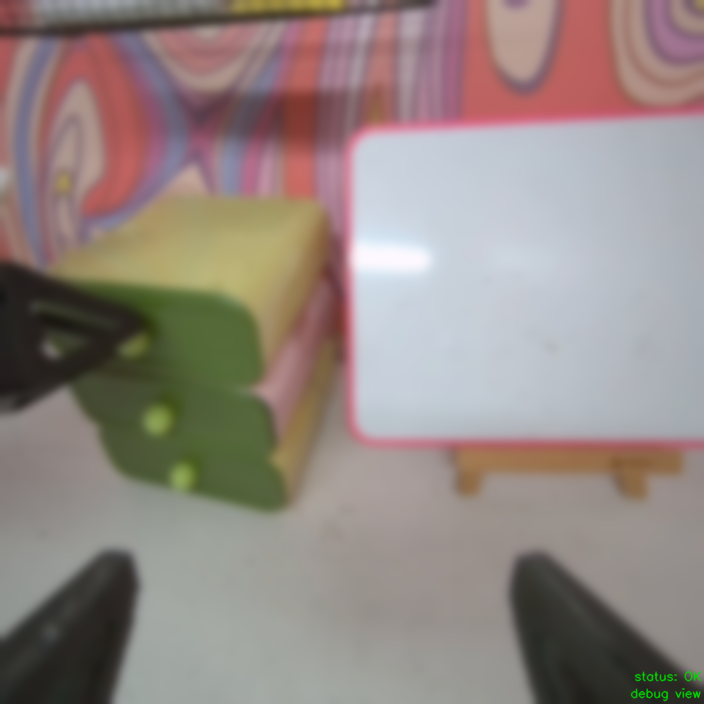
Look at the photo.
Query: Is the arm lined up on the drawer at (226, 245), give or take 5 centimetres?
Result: no
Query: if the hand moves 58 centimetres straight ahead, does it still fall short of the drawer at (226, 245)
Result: no
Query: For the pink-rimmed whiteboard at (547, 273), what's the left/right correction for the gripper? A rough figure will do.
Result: right 20 centimetres
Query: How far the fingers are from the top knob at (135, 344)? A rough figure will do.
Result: 24 centimetres
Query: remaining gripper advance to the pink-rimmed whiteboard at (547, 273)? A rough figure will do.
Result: 29 centimetres
